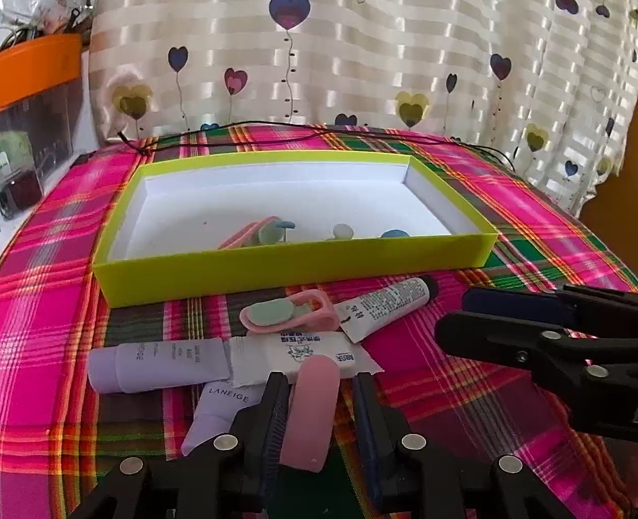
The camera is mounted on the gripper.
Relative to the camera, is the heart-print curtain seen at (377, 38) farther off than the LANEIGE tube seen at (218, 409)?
yes
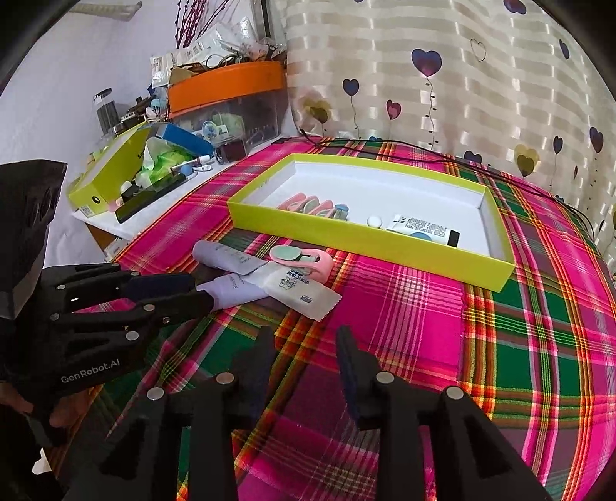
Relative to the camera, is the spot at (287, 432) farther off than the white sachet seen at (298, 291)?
no
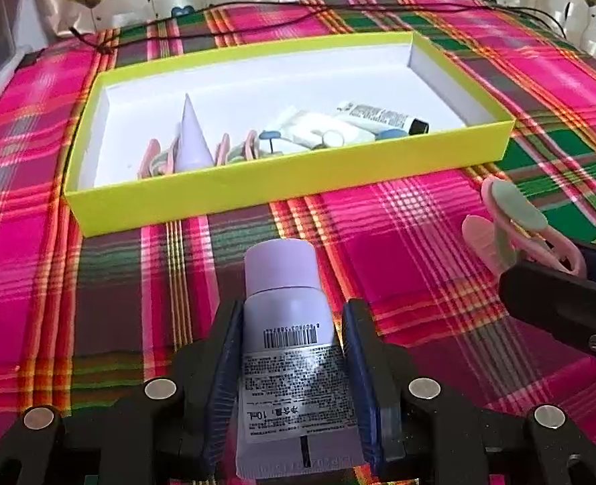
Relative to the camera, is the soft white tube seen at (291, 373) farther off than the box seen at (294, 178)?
no
